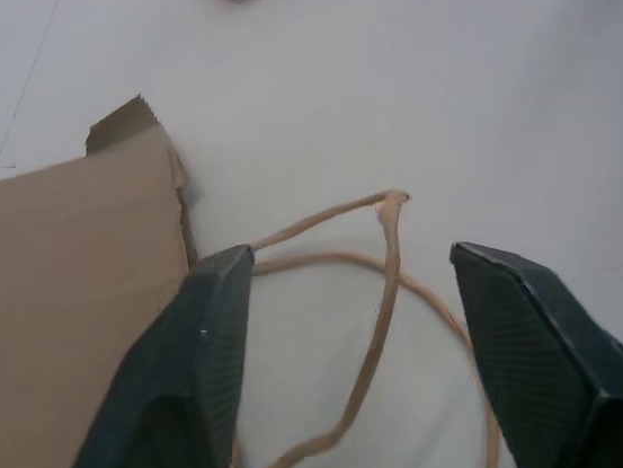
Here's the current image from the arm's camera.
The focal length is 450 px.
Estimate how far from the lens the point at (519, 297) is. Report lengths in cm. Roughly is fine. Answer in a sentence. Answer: In camera coordinates, the point at (519, 297) has a depth of 7 cm.
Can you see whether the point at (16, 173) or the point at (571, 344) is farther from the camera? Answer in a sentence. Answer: Out of the point at (16, 173) and the point at (571, 344), the one further from the camera is the point at (16, 173).
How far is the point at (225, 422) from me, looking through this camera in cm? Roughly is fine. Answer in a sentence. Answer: Looking through the camera, the point at (225, 422) is about 7 cm away.
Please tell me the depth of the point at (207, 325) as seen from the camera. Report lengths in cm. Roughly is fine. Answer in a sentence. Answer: The range from the camera to the point at (207, 325) is 7 cm.
